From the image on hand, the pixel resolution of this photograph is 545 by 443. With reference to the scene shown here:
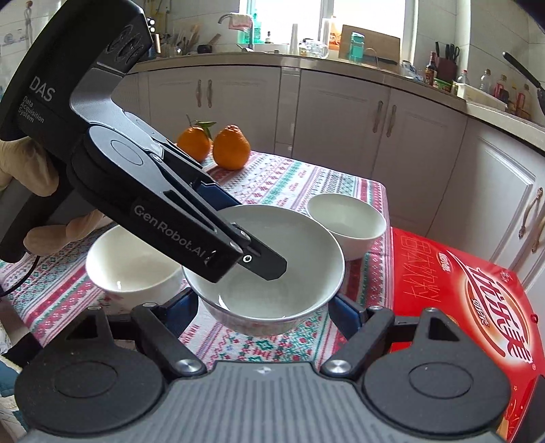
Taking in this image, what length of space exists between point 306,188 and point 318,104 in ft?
2.222

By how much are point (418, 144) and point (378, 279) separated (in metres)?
0.905

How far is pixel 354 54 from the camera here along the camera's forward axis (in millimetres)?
969

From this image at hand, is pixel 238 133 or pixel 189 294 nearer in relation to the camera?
pixel 189 294

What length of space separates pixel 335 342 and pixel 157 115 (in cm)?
141.2

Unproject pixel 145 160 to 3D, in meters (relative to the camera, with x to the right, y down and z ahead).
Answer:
(-0.052, -0.032, 0.099)

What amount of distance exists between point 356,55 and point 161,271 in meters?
1.302

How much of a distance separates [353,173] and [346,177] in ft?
1.967

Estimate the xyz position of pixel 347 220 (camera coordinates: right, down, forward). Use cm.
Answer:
(12.0, -2.0, 35.2)

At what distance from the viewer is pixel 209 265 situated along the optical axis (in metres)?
0.102

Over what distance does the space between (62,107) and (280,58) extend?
105.1 centimetres

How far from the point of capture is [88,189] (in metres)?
0.073

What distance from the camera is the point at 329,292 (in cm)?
13.9

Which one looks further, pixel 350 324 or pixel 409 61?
pixel 409 61

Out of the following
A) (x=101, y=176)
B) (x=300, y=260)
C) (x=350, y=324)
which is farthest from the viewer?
(x=300, y=260)

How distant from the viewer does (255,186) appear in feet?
1.538

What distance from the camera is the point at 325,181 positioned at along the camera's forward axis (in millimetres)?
514

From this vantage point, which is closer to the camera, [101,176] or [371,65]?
[101,176]

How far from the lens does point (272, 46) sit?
1236 mm

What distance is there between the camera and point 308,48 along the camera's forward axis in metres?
0.942

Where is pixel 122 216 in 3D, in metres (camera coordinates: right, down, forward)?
(-0.050, -0.006, 0.080)

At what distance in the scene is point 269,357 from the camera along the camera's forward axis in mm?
207

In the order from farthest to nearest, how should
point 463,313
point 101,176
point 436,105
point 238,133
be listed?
point 436,105
point 238,133
point 463,313
point 101,176
